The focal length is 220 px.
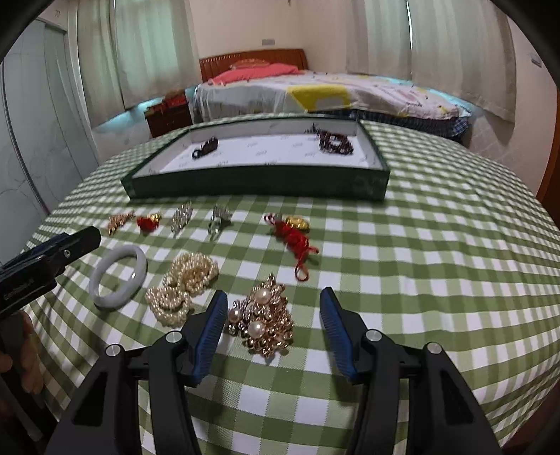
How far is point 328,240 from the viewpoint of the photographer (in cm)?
16.9

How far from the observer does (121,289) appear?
134mm

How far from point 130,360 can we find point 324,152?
0.311 meters

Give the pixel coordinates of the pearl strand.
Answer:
[183, 285]

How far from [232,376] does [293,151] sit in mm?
291

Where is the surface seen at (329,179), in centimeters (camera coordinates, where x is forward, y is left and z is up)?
(19.7, -4.6, 4.5)

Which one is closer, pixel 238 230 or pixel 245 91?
pixel 238 230

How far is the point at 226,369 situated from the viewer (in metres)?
0.096

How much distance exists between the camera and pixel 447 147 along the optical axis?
0.341 meters

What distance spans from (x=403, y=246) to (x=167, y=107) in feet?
7.657

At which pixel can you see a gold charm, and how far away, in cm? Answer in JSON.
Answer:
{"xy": [297, 223], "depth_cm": 17.7}

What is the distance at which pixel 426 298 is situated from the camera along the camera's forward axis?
11.8 centimetres

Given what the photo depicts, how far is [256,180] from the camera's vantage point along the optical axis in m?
0.212

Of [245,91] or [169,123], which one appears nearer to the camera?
[245,91]

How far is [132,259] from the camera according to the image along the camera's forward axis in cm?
17.1

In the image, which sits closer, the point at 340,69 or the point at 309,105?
the point at 309,105

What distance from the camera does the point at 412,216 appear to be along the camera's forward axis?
18.3 centimetres

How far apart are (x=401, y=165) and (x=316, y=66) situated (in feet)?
9.134

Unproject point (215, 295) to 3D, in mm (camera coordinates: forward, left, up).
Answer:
(105, 33, -35)
